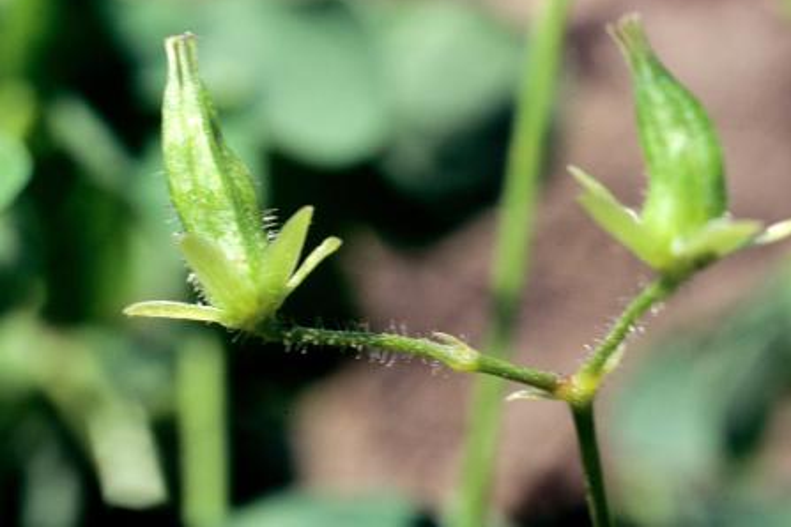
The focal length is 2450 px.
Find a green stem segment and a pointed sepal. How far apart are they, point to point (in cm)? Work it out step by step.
Green stem segment: pixel (422, 351), depth ≈ 9.0 cm
Pointed sepal: pixel (176, 312), depth ≈ 9.1 cm
Gap in the image plane ≈ 0.9 cm
Depth gap = 9.1 − 9.0 = 0.1 cm
Total distance = √(gap in the image plane² + depth gap²) = √(0.9² + 0.1²) = 0.9 cm
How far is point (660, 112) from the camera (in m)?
0.09
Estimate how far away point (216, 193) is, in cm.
9.2
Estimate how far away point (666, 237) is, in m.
0.09
